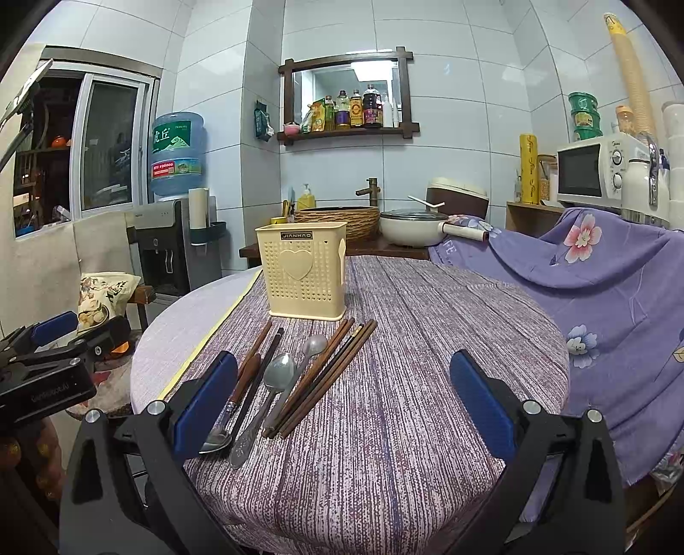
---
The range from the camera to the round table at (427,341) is 35.1 centimetres.
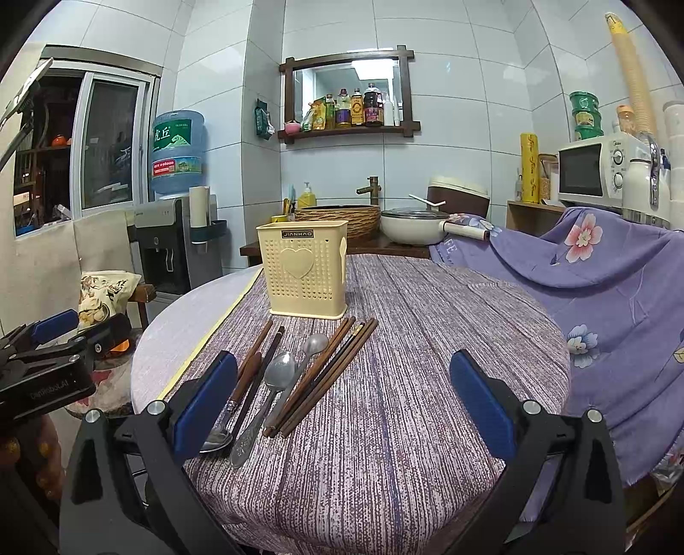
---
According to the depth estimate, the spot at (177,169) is 90.2 centimetres from the camera.
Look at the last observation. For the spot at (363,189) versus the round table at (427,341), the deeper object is the spot at (363,189).
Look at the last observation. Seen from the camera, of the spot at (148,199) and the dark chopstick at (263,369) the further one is the spot at (148,199).
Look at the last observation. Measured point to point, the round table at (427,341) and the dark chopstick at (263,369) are 22.6 centimetres apart.
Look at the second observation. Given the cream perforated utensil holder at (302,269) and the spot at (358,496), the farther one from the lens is the cream perforated utensil holder at (302,269).
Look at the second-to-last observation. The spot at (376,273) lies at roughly 67.8 centimetres from the camera.
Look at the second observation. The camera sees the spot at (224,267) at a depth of 123.1 centimetres.
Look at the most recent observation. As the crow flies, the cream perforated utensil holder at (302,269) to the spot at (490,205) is 125.1 centimetres.
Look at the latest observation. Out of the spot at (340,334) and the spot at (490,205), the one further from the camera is the spot at (490,205).
